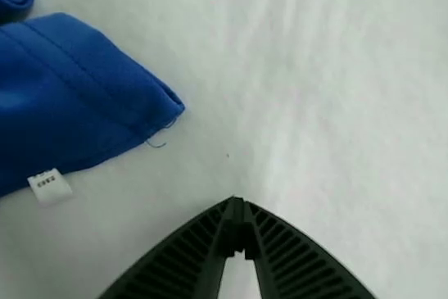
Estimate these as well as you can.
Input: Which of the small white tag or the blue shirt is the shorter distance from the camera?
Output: The blue shirt is in front.
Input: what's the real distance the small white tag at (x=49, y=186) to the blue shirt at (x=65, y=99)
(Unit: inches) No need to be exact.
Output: I get 2 inches.
